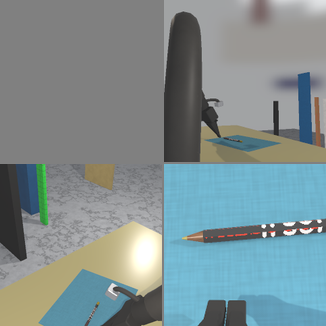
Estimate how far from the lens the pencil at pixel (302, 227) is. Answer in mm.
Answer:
177
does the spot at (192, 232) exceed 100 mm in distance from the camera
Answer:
yep
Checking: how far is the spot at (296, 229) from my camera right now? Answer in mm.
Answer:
177
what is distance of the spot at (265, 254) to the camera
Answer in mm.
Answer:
181
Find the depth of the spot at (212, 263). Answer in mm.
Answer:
180
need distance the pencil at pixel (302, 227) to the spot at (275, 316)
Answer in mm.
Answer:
56
